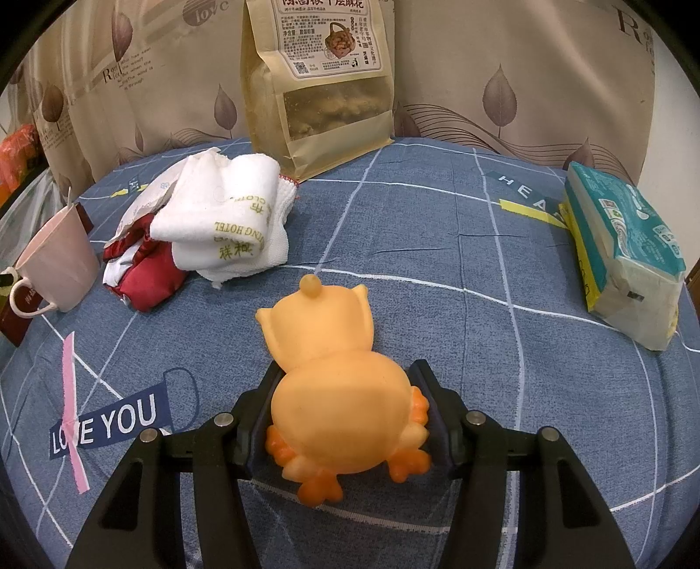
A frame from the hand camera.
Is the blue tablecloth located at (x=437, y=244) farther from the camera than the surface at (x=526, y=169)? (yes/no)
no
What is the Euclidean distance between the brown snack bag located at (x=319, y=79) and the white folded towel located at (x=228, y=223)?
That's roughly 19.1 centimeters.
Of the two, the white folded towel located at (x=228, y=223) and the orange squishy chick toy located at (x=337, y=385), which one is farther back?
The white folded towel, I'd say.
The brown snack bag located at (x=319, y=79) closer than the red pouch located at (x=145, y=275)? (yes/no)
no
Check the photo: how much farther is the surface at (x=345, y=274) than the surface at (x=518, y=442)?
Around 10.2 centimeters deeper.
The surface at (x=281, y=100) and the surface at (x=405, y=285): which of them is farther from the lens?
I'd go with the surface at (x=281, y=100).
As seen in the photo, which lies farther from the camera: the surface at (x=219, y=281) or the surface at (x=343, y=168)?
The surface at (x=343, y=168), it's more distant.
